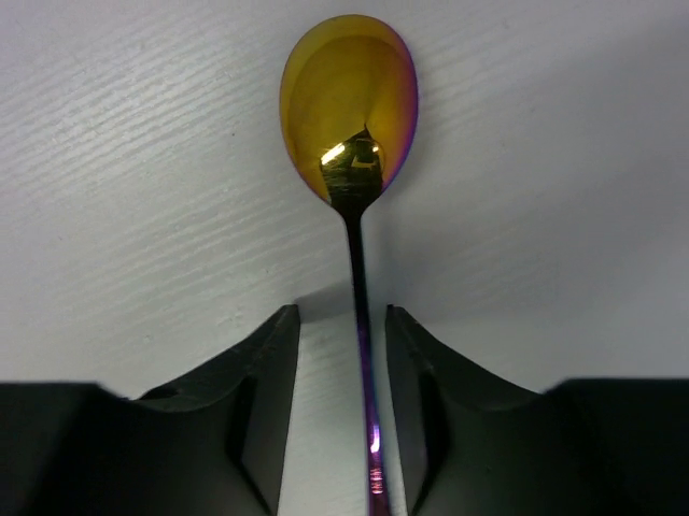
What distance is pixel (603, 167) from the camera at?
A: 131mm B: 229mm C: 402mm D: 75mm
Answer:
A
Is pixel (315, 338) or is pixel (312, 124) the farther one from the camera?
A: pixel (312, 124) B: pixel (315, 338)
Answer:
B
Find the depth of pixel (47, 60).
A: 261mm B: 127mm C: 62mm
Answer:
B
For my depth test, please say which of pixel (664, 274) and pixel (483, 384) is the farther object.
A: pixel (483, 384) B: pixel (664, 274)
Answer:
B
